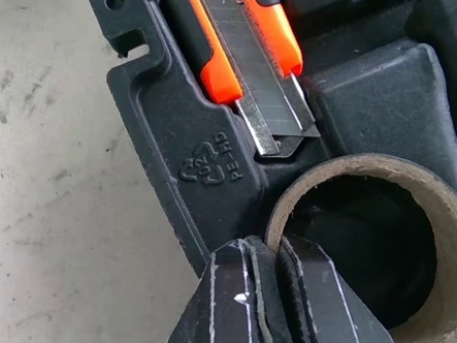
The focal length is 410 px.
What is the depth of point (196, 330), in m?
0.07
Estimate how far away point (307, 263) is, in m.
0.08
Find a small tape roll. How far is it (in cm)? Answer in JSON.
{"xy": [437, 326], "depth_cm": 9.4}
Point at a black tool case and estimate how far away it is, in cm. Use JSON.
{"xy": [373, 84], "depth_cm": 10.9}
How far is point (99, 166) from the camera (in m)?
0.13
